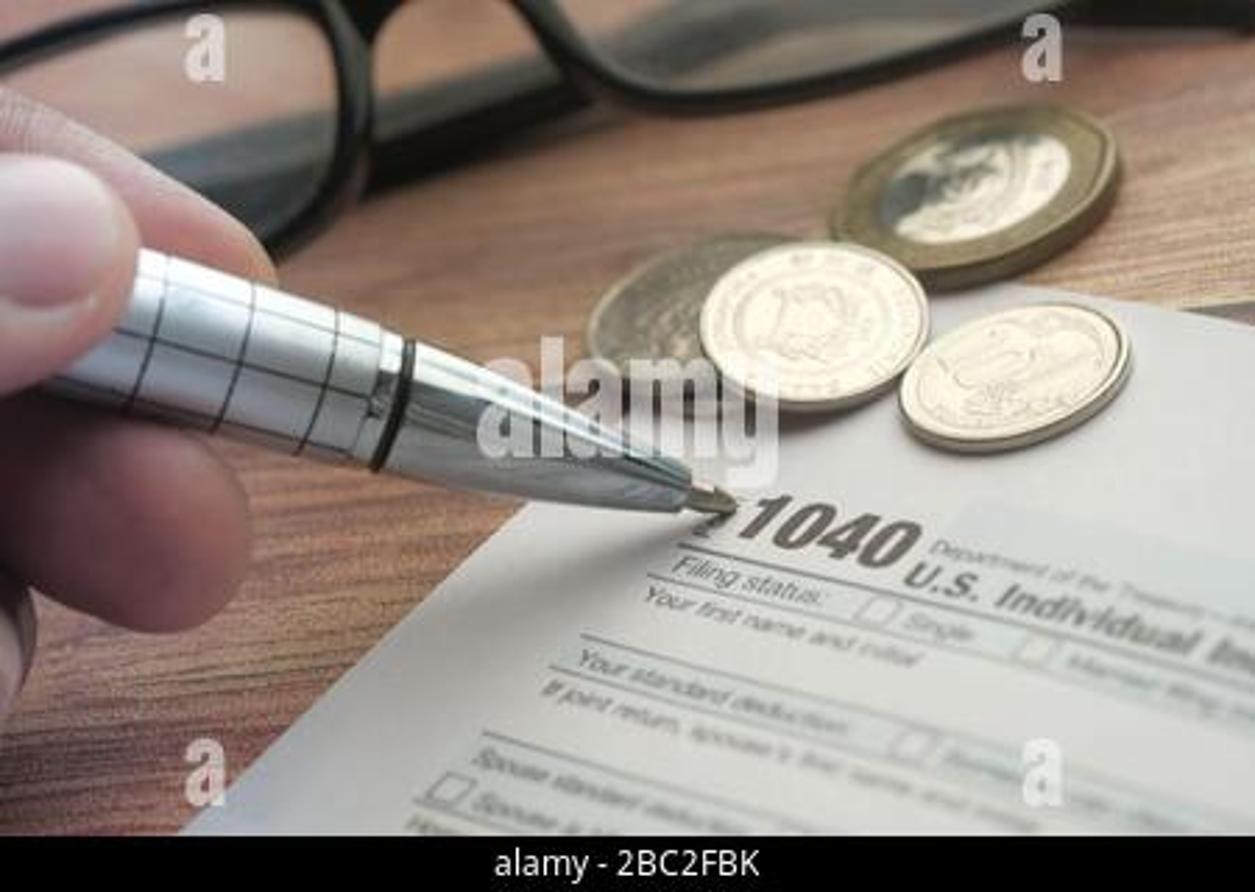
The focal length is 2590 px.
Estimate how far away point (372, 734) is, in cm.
20.7
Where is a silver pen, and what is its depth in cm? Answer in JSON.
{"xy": [352, 397], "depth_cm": 20.5}
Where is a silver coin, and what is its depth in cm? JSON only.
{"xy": [1016, 377], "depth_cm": 22.5}
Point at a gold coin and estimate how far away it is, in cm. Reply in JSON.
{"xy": [983, 193], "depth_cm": 25.1}
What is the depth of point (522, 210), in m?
0.28
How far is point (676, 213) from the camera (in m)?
0.27
